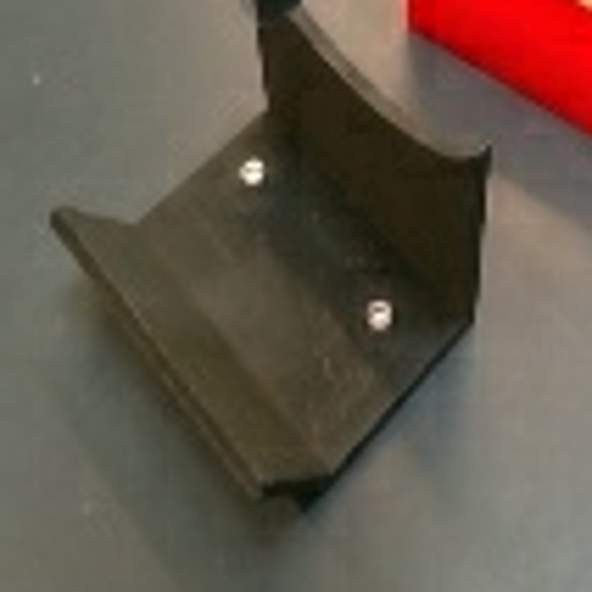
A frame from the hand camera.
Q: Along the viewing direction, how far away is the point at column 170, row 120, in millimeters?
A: Estimated at 401 mm.
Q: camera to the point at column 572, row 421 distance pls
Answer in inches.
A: Estimated at 12.3 in.
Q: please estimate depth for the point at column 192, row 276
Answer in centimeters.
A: Its depth is about 35.3 cm.
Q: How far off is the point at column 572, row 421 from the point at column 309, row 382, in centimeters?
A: approx 9.8 cm
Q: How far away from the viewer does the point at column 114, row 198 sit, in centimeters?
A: 38.3 cm.
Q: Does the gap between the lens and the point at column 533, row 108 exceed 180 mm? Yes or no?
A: yes
